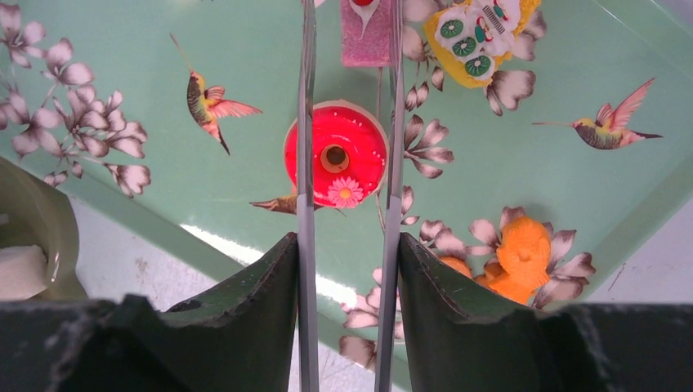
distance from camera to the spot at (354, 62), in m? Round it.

0.20 m

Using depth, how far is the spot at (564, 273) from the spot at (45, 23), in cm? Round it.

40 cm

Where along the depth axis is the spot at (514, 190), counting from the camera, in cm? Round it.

25 cm

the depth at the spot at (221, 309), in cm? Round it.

7 cm

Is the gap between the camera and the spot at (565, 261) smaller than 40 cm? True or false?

True

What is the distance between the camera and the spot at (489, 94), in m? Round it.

0.23 m

